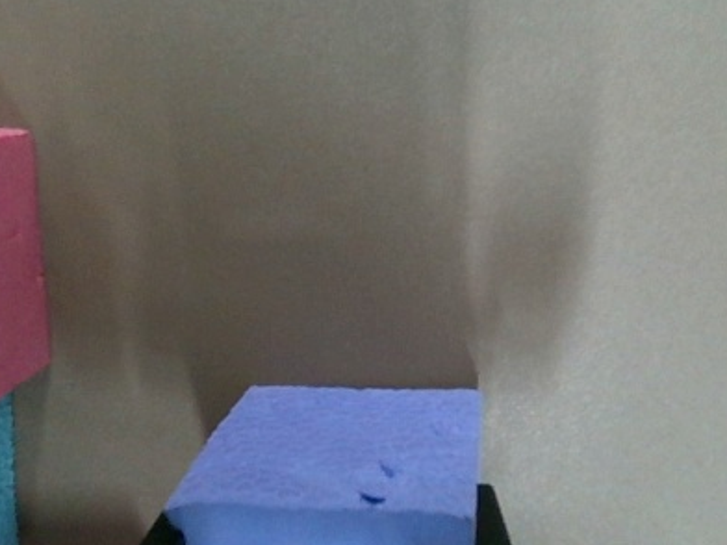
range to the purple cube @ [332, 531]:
0.126 m
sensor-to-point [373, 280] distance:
0.175 m
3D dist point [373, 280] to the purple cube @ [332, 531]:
0.065 m
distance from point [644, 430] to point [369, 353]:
0.072 m
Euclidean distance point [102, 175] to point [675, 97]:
0.135 m
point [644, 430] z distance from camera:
0.179 m
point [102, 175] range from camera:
0.174 m
